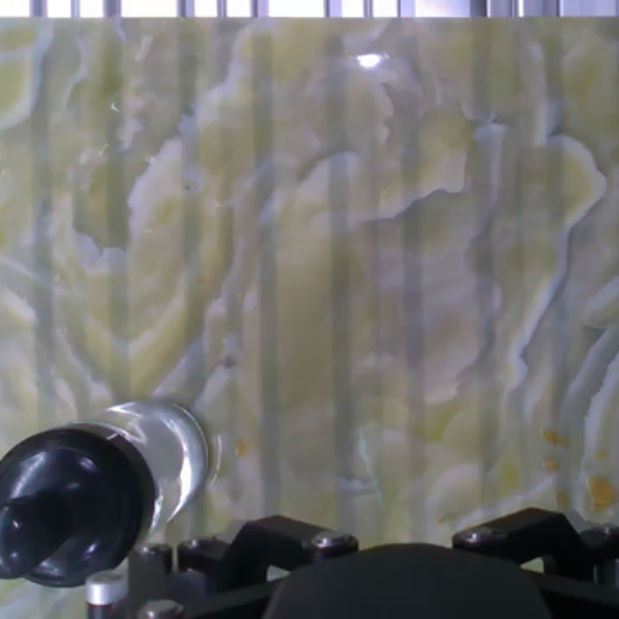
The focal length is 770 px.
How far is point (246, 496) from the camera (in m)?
0.423
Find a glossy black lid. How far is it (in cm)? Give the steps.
Position in the image: (67, 504)
Opposite edges: (51, 584), (77, 425)
Apparent size = sqrt((77 - 51)**2 + (584 - 425)**2) = 161 px
Actual size ~ 6.1 cm
Distance = focal length * actual size / apparent size = 770 * 6.1 / 161 = 29.2 cm
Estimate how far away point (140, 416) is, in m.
0.369
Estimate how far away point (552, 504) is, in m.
0.427
